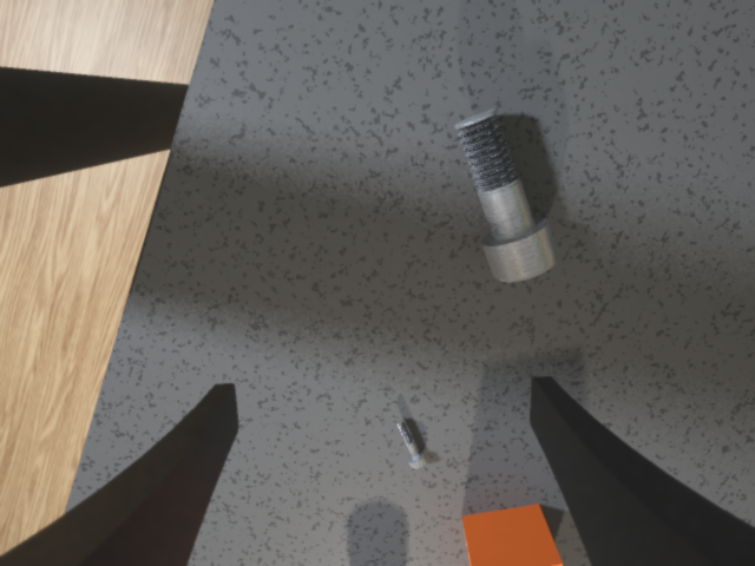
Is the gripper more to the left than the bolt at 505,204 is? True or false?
true
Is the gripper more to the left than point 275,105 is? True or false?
false
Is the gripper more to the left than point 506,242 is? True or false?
true
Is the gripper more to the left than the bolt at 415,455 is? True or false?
true
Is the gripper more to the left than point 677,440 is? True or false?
true
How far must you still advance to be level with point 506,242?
approx. 4.1 in
